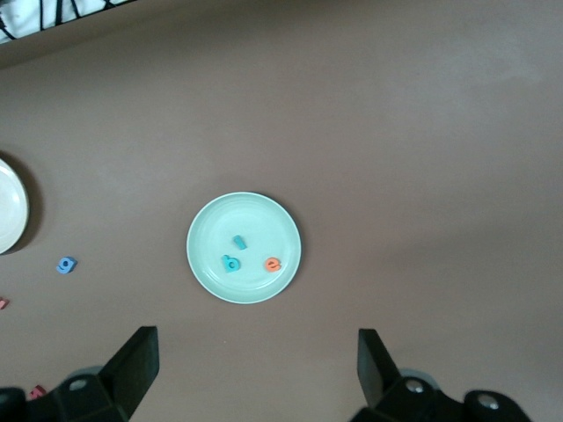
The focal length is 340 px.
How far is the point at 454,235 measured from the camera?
23.42 inches

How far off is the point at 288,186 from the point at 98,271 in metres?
0.391

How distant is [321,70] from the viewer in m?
0.571

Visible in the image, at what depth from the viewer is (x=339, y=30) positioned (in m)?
0.562

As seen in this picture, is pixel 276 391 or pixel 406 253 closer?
pixel 406 253

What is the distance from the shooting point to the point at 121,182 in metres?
0.612

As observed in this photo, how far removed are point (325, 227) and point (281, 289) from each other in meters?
0.135

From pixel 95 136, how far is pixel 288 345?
51.8 cm

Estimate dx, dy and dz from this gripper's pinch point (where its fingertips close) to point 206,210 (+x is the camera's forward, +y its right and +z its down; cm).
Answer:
(42.8, -12.3, -6.3)

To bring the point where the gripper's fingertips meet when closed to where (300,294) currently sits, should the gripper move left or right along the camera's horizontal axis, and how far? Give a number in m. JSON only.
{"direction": "right", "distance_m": 0.041}

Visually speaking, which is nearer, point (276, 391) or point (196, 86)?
point (196, 86)

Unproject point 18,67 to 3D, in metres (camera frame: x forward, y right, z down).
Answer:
(0.595, -0.468, -0.256)

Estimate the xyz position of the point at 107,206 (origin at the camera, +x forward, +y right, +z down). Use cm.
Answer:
(61.9, -32.1, -1.1)

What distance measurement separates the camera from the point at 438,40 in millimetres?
557

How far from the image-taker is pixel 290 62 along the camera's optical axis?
57.2 centimetres

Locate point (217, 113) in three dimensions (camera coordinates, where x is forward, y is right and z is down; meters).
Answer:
(0.588, -0.114, -0.171)

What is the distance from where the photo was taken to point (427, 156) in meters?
0.581

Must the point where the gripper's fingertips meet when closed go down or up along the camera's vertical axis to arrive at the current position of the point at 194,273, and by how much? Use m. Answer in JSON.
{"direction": "down", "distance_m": 0.049}

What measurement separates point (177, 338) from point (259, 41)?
558mm

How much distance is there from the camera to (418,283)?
0.608m

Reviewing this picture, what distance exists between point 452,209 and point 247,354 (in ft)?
1.500

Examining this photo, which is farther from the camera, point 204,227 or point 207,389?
point 207,389

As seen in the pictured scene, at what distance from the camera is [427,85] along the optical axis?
56.6 centimetres

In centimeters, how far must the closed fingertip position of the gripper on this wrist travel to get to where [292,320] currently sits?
48.6

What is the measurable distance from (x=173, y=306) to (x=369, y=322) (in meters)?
0.365
